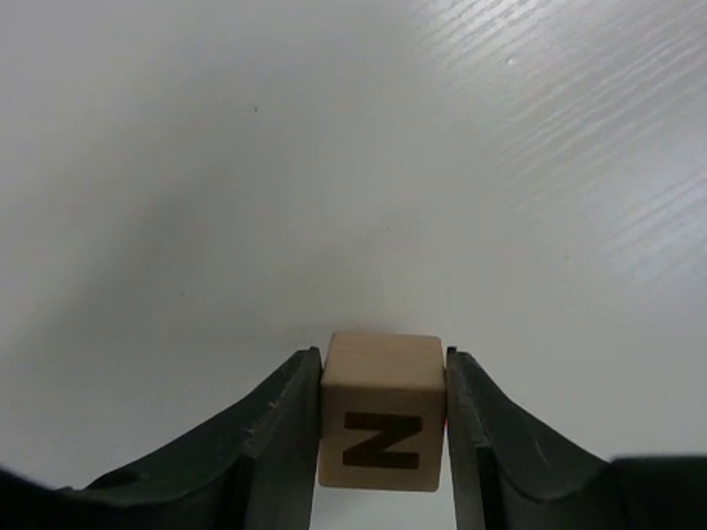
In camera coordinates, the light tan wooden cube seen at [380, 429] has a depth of 13.9 cm.
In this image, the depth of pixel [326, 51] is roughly 16.9 cm.
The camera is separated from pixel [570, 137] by 17.2 cm.
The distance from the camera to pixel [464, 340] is 19.4 cm.
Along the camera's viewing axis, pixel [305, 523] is 12.2 cm out.
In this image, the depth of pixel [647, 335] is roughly 18.9 cm.
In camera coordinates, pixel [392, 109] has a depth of 17.3 cm.
